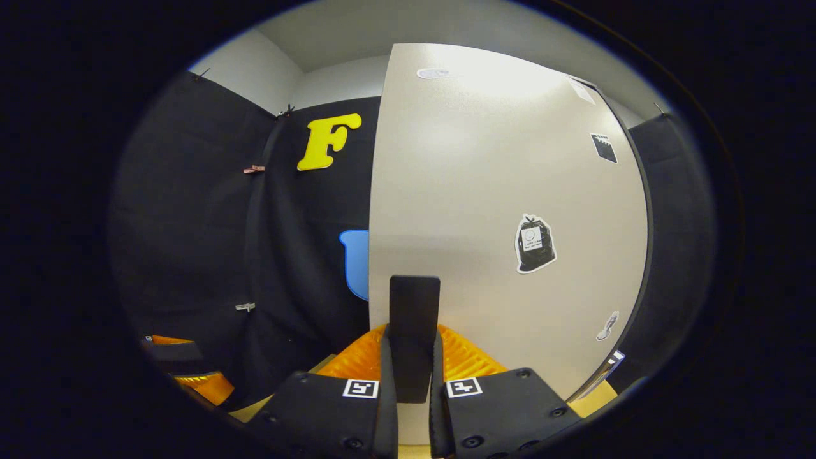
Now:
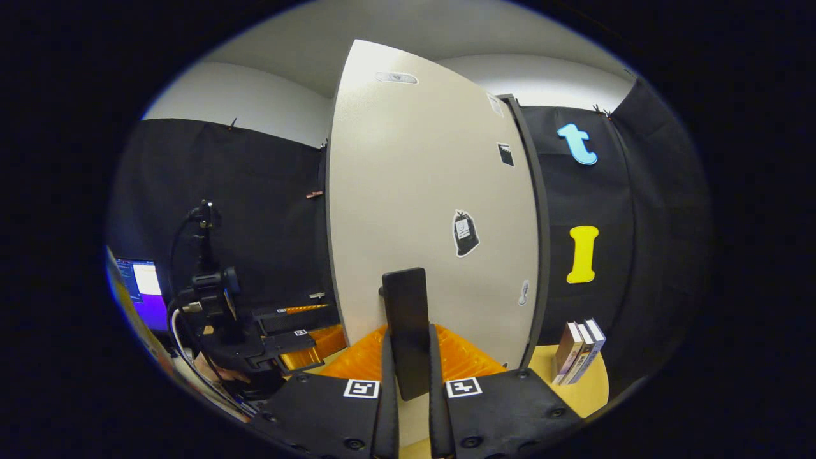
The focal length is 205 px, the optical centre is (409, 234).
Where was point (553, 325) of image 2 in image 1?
hidden
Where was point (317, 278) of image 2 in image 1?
[245, 283]
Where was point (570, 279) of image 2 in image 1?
hidden
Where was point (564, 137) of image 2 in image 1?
hidden
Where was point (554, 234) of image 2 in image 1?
hidden
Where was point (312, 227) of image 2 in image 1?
[243, 213]
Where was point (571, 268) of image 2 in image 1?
hidden
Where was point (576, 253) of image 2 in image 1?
hidden
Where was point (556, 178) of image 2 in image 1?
hidden
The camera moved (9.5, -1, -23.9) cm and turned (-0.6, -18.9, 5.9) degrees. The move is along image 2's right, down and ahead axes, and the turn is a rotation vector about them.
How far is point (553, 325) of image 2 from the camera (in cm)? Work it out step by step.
In image 1: hidden, so can't triangulate
Depth by eye ≈ 81.8 cm
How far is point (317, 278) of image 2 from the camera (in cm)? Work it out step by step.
In image 1: (245, 283)
Lens distortion: too large to triangulate
Depth by eye ≈ 117.6 cm
